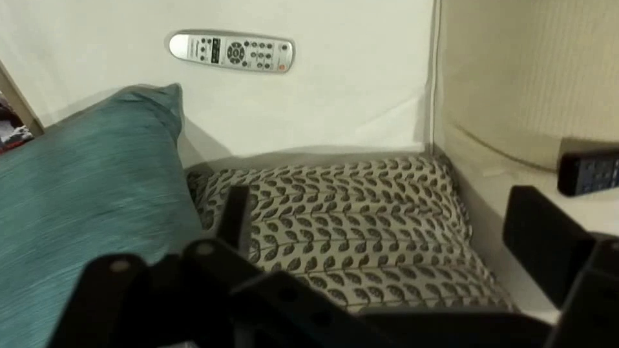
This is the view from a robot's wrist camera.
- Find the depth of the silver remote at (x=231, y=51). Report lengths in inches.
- 25.0 inches from the camera.
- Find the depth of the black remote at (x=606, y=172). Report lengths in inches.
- 21.2 inches from the camera.
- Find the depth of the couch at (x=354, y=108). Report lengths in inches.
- 28.1 inches from the camera.
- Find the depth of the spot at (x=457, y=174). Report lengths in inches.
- 28.6 inches from the camera.
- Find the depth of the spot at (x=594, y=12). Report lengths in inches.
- 19.1 inches from the camera.
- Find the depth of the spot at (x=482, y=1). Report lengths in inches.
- 23.4 inches from the camera.
